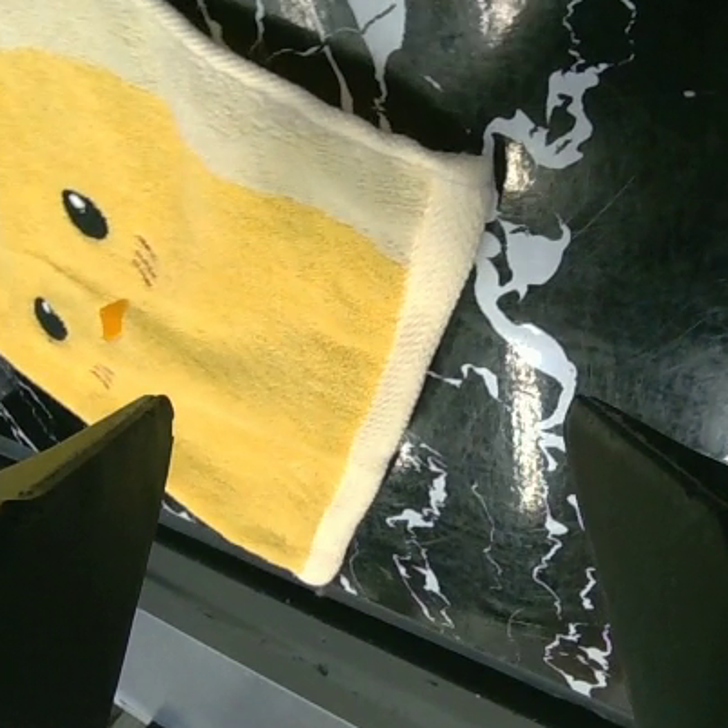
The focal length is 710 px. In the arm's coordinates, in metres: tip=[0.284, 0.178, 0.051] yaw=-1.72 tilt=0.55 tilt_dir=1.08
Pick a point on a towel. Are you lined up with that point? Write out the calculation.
Towel: at (140, 214)
Where the gripper would land: (447, 310)
Error right in the picture ≈ -0.104 m
Error up in the picture ≈ -0.003 m
Picture right, in the arm's axes = (cos(yaw), sin(yaw)) = (cos(-1.72), sin(-1.72)) = (-0.149, -0.989)
Picture up, in the arm's axes = (-sin(yaw), cos(yaw)) = (0.989, -0.149)
Move = error right × picture right + error up × picture up = -0.104 × (-0.149, -0.989) + (-0.003) × (0.989, -0.149) = (0.013, 0.103) m
Goal = tip + move = (0.284, 0.178) + (0.013, 0.103) = (0.297, 0.281) m
Distance to move = √(0.013² + 0.103²) = 0.104 m
Lined up (within 0.02 m)? 0.104 ≥ 0.02, so no
